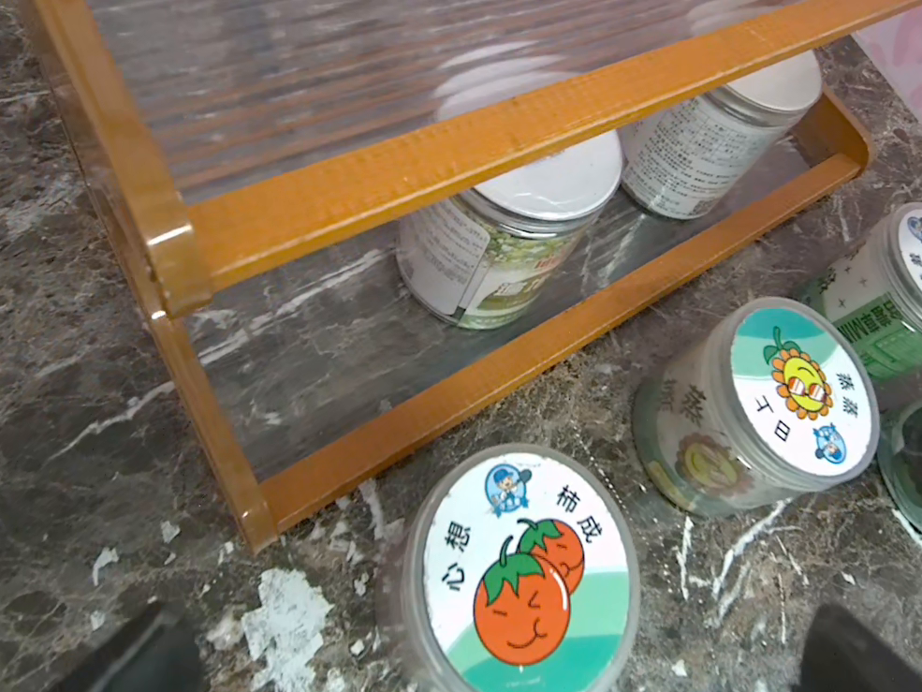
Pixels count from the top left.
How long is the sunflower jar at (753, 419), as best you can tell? 0.116 m.
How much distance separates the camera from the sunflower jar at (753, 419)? 0.272 m.
